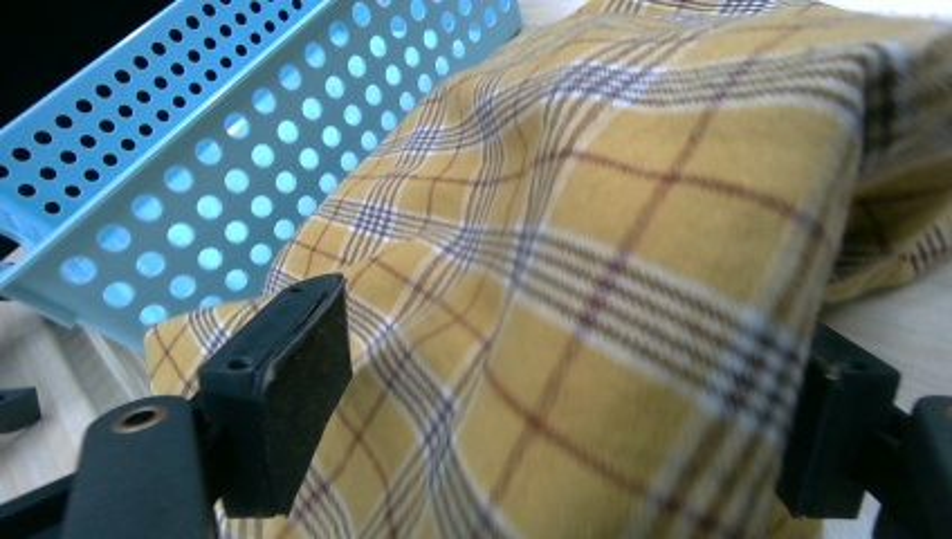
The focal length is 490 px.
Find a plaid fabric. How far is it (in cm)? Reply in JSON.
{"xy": [672, 174], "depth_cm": 5.6}
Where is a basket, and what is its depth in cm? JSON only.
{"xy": [176, 158], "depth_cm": 17.7}
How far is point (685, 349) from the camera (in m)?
0.051
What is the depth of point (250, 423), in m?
0.065
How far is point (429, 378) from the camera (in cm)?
9.0
